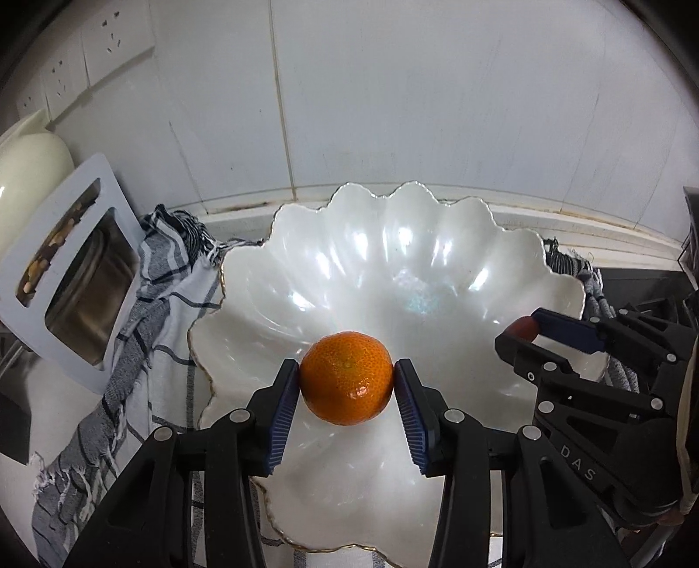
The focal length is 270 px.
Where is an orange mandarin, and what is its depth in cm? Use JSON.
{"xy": [347, 380], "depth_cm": 9.7}
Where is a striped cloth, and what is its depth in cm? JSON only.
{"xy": [144, 306], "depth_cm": 21.1}
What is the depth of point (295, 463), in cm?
13.4
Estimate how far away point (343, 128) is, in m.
0.206
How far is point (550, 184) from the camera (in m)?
0.238
